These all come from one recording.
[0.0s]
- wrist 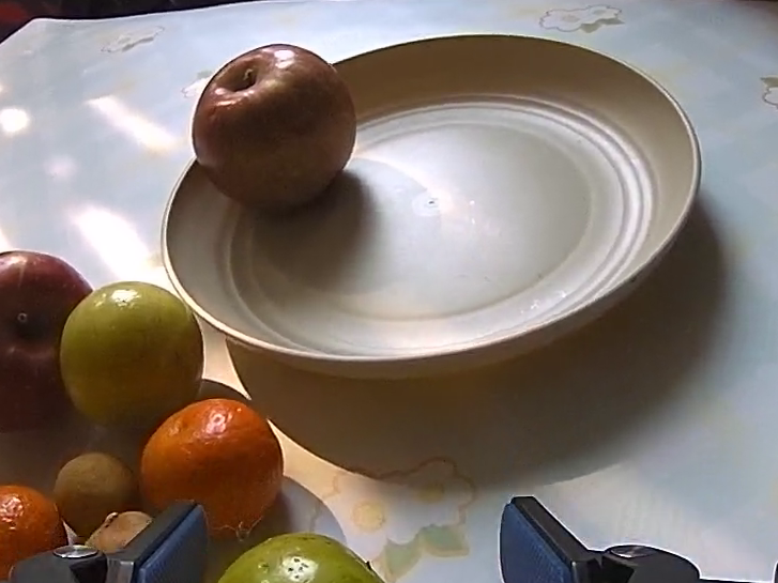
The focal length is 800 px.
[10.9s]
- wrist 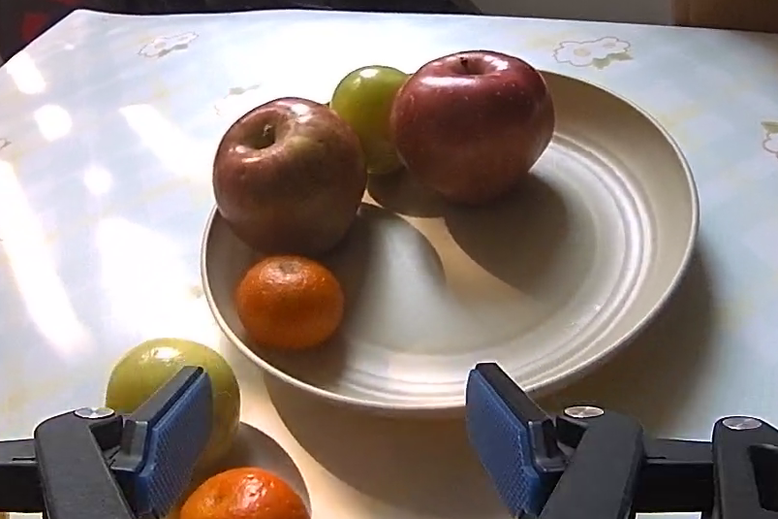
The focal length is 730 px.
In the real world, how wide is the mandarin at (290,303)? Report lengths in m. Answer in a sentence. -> A grasp on the mandarin at (290,303) requires a jaw opening of about 0.041 m.
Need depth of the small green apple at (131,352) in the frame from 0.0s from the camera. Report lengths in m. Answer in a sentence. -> The distance from the camera to the small green apple at (131,352) in the frame from 0.0s is 0.239 m.
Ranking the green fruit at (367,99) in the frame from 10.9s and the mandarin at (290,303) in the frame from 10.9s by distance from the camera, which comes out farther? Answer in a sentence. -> Between the green fruit at (367,99) in the frame from 10.9s and the mandarin at (290,303) in the frame from 10.9s, the object deeper in the scene is the green fruit.
